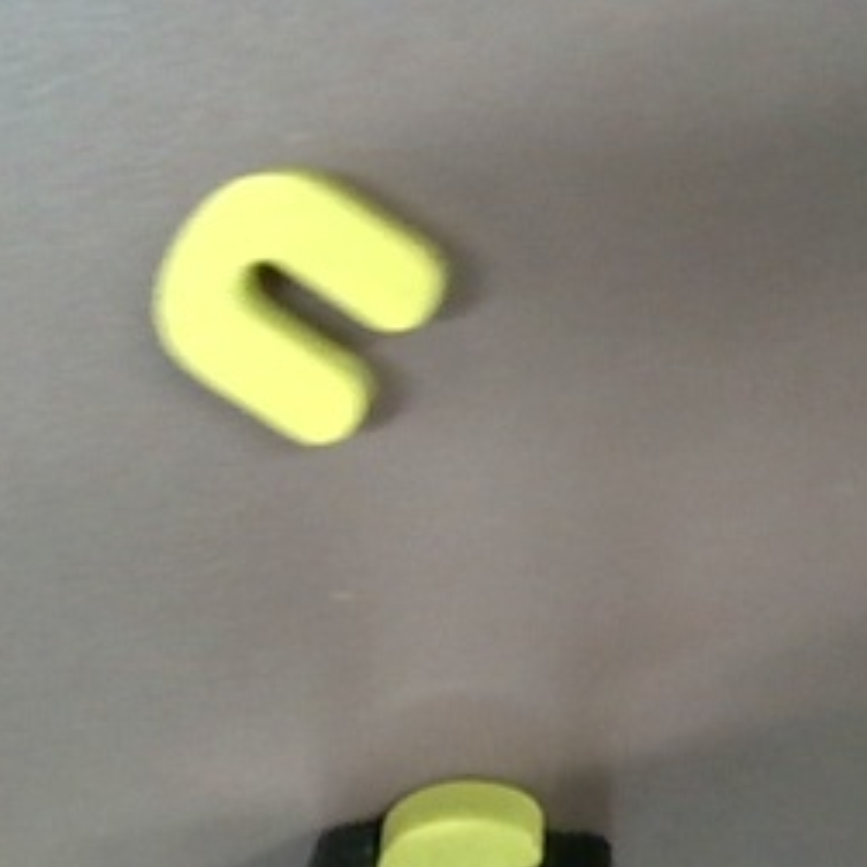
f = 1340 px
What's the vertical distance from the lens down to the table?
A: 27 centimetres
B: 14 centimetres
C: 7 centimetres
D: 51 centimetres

B

